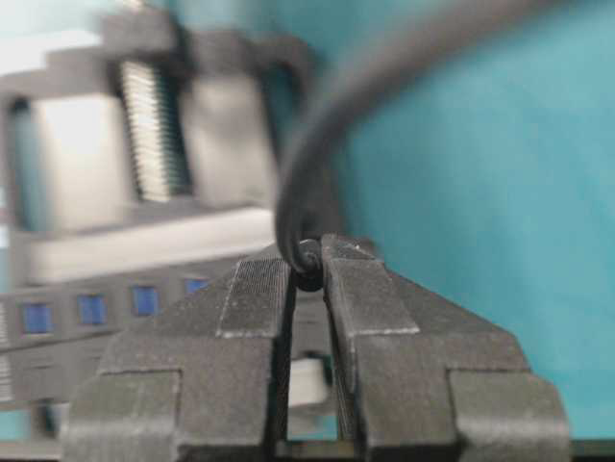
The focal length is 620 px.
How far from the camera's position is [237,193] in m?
0.286

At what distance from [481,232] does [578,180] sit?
61 millimetres

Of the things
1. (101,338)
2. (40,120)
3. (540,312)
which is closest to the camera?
(101,338)

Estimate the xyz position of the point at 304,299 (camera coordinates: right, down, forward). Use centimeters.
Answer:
(0.0, 2.4, 25.4)

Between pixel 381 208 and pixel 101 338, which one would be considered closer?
pixel 101 338

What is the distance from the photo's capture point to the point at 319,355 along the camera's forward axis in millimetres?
252

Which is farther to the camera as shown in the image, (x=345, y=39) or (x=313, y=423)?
(x=345, y=39)

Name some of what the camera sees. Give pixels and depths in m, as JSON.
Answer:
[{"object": "blurred hub", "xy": [91, 310], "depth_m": 0.245}]

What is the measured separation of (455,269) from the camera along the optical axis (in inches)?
12.56

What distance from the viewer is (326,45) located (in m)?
0.331

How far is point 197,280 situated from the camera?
0.825ft

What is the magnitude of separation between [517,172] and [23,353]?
0.251m

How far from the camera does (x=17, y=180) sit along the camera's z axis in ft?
0.994

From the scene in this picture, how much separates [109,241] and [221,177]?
0.061 metres

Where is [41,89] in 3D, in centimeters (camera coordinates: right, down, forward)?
(-12.4, -7.1, 29.5)

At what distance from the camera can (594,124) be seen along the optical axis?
33.8cm

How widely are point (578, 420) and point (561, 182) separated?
122 mm

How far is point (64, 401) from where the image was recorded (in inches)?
9.43
